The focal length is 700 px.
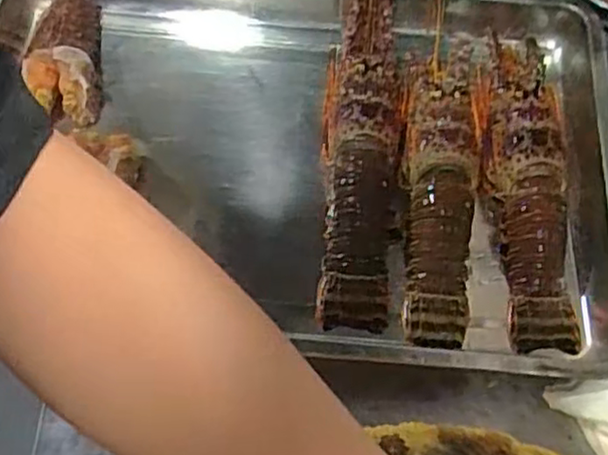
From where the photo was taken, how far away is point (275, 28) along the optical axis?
2.337 feet

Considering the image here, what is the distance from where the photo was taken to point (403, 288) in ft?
1.897

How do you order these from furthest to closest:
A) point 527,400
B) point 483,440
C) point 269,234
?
point 269,234 > point 527,400 > point 483,440

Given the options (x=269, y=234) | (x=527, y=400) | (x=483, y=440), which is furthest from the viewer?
(x=269, y=234)

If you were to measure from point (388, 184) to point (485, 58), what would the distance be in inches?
6.83

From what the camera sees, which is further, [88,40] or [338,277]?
[88,40]

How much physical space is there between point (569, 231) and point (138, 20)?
18.00 inches

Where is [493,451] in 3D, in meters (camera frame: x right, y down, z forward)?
(0.109, 0.128, 0.397)

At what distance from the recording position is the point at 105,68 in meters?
0.676

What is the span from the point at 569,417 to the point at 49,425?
40.0 centimetres

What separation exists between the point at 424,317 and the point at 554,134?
190 millimetres

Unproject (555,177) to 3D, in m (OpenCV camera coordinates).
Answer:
(0.210, -0.042, 0.579)

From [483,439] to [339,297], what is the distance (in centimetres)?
20.6

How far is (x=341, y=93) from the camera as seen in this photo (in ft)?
2.016

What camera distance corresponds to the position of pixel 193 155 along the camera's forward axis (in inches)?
25.44

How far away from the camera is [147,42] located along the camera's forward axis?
2.261 ft

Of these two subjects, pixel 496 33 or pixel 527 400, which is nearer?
pixel 527 400

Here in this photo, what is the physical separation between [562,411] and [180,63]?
0.461m

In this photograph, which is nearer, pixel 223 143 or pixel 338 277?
pixel 338 277

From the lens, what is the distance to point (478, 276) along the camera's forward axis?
0.586 meters

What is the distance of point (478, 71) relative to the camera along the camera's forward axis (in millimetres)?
660

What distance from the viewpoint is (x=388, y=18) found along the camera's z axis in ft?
2.099

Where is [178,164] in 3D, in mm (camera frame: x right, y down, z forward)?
(-114, -58, 644)
